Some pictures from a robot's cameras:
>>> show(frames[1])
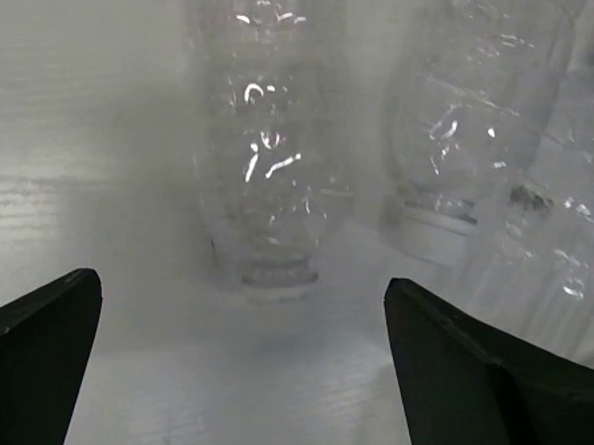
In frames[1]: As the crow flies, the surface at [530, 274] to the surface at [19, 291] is 261 mm.
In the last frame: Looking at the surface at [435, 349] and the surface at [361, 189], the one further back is the surface at [361, 189].
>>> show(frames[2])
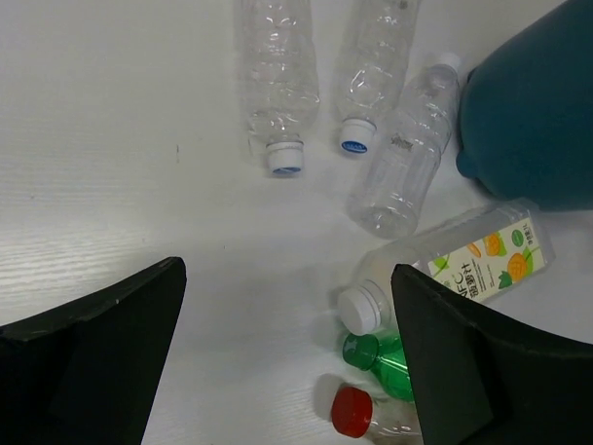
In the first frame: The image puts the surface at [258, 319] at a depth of 255 mm.
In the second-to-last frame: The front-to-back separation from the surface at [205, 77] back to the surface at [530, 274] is 60 mm.
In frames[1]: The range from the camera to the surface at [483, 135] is 265 mm.
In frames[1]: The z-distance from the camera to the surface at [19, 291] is 221 mm.
